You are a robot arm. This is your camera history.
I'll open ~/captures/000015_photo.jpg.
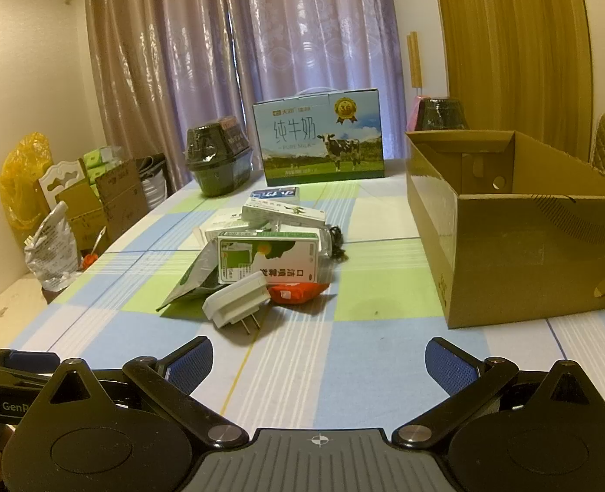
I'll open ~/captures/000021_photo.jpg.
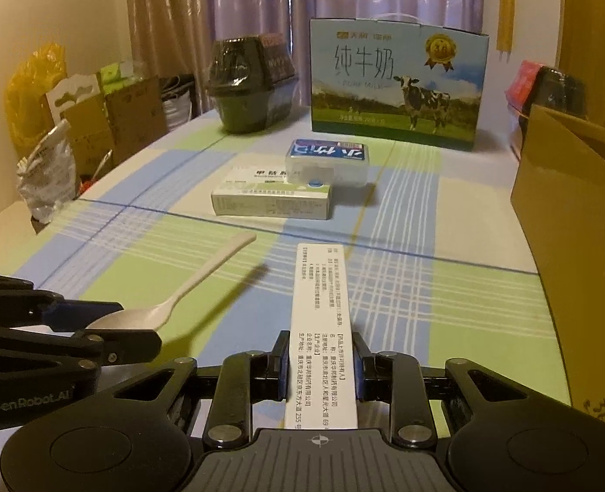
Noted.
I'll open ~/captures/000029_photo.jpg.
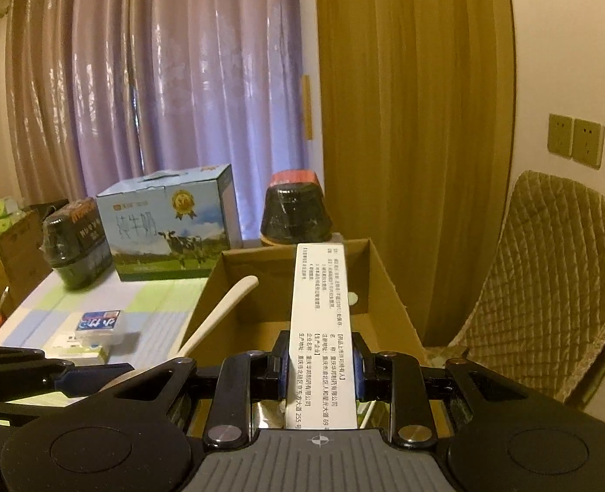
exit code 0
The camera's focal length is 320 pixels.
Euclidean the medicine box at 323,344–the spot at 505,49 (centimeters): 86.5
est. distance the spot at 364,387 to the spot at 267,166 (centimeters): 146.5
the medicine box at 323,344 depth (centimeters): 11.7
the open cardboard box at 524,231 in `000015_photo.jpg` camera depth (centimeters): 21.9
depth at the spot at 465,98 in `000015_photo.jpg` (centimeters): 71.8
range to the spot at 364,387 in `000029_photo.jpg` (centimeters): 9.4
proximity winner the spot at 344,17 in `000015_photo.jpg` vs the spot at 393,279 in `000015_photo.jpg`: spot at 393,279 in `000015_photo.jpg`
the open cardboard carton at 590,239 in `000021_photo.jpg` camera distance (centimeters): 15.8
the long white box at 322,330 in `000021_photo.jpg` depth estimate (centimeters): 12.2
